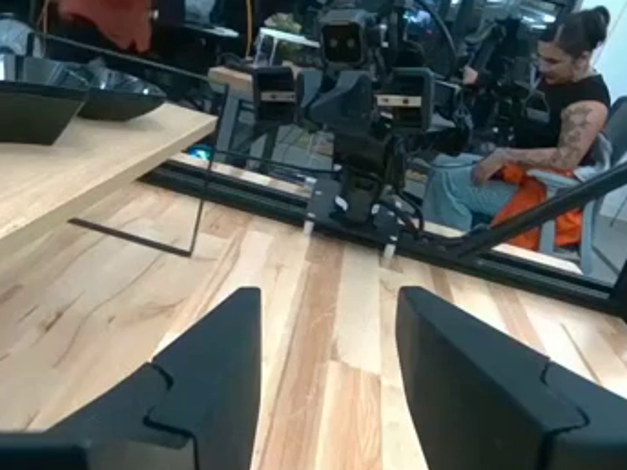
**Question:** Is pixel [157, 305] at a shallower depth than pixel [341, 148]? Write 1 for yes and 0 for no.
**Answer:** 1

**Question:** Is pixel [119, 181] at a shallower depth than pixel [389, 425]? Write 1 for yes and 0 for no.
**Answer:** 1

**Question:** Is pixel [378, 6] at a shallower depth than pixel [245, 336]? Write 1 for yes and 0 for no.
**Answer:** 0

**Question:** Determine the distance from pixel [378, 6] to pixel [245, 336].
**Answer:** I get 59.7 cm.

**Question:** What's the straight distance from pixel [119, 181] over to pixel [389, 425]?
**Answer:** Straight line: 25.6 cm.

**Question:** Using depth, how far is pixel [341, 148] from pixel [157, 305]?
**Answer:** My estimate is 33.7 cm.

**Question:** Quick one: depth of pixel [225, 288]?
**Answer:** 56.2 cm, roughly.

